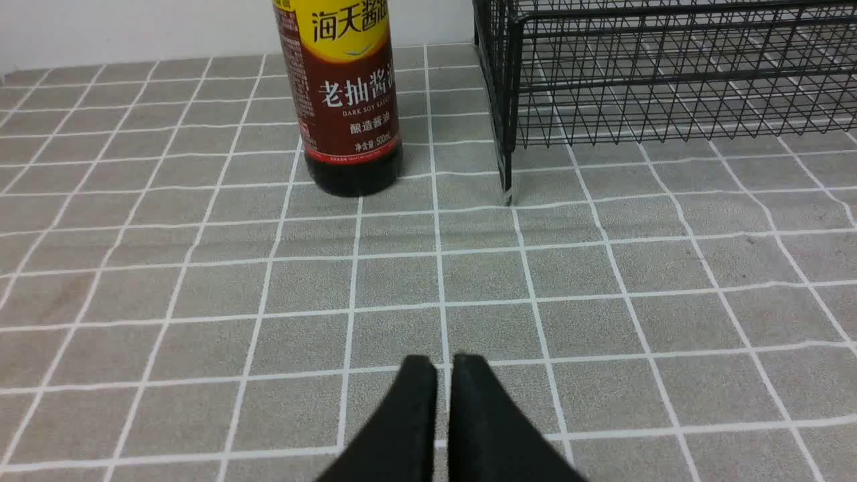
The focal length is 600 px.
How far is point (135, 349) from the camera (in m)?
0.30
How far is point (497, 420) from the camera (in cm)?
8.9
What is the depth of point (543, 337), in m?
0.30
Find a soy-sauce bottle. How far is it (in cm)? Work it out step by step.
Position in the image: (348, 113)
Opposite edges: (293, 100), (396, 90)
Size in the image = √((396 - 293)² + (100 - 90)²) = 103 px
Actual size ≈ 6.0 cm
Distance = focal length × actual size / size in the image = 600 × 6.0 / 103 = 35.0 cm
